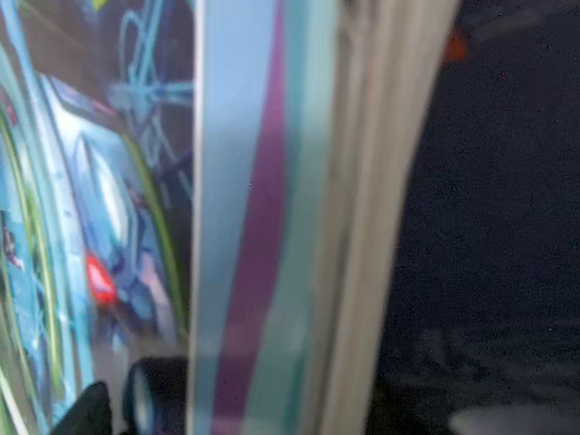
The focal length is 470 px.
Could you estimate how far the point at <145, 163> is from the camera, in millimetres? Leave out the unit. 69
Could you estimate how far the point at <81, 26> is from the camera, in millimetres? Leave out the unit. 71
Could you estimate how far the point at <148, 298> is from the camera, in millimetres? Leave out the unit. 79
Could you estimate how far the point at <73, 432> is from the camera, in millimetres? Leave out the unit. 81
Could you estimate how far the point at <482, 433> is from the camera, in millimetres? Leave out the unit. 92
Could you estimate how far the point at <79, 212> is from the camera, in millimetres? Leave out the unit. 92
